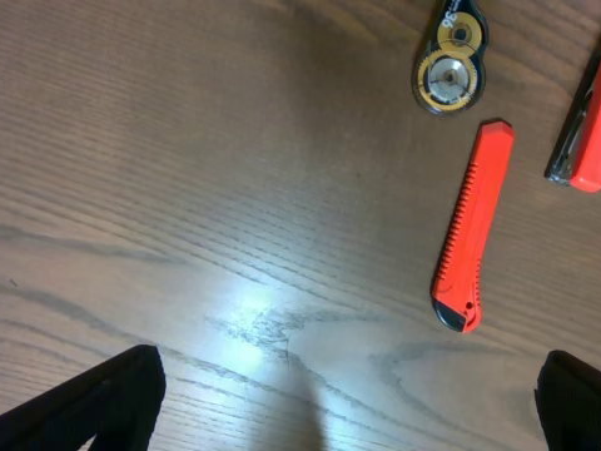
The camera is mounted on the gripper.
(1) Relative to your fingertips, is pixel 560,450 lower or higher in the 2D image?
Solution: lower
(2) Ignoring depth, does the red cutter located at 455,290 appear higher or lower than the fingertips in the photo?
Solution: higher
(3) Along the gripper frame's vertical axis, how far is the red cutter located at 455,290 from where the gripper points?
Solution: down by 3.6 inches
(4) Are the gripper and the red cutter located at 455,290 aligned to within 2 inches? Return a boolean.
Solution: false
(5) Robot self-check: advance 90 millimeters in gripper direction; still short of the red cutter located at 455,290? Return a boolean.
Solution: true
